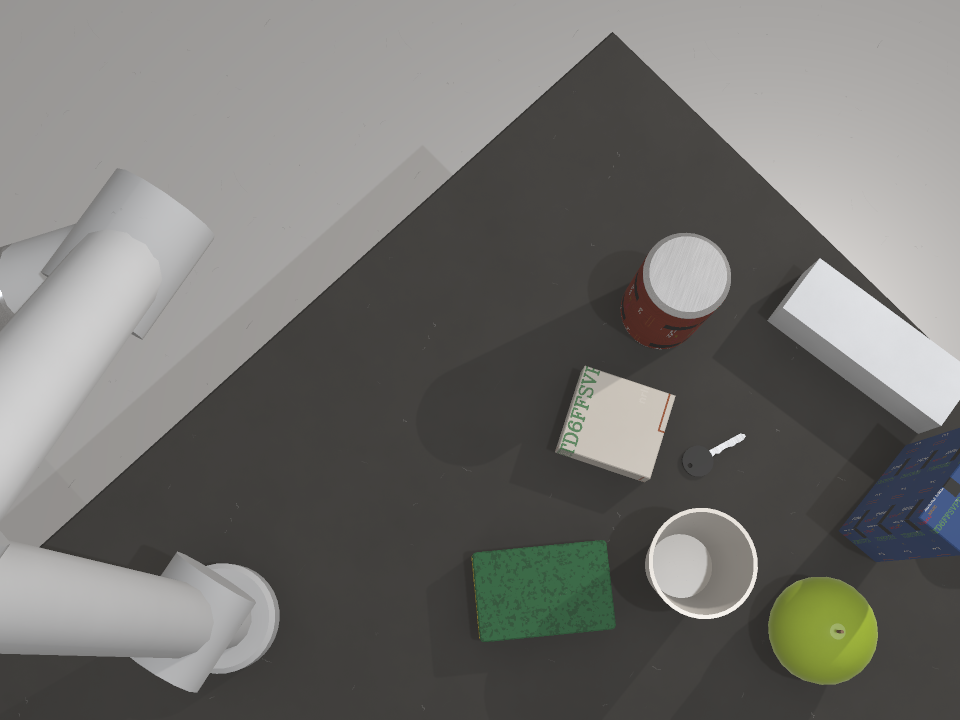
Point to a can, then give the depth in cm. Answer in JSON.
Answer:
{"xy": [675, 290], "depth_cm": 90.3}

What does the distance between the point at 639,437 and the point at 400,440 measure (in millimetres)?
193

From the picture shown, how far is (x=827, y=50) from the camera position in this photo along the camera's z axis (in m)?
1.97

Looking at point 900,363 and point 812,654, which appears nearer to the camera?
point 812,654

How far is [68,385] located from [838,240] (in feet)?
5.17

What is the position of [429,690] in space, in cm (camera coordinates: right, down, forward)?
(-4.0, 25.9, 96.1)

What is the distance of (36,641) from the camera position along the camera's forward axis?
1.752ft

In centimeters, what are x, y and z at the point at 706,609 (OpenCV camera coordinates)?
(16.9, 18.6, 91.4)

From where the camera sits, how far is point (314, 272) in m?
1.87

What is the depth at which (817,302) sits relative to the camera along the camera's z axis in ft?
3.22

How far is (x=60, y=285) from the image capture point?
0.58 meters

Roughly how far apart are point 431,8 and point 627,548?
1224 mm

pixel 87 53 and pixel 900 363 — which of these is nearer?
pixel 900 363

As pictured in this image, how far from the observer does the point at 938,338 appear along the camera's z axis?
1.89m

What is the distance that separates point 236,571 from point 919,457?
0.53 metres

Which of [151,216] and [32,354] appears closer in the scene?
[32,354]

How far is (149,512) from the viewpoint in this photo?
979mm

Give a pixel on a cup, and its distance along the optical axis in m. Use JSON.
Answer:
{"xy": [702, 563], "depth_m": 0.983}

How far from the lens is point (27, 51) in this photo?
1.92 meters
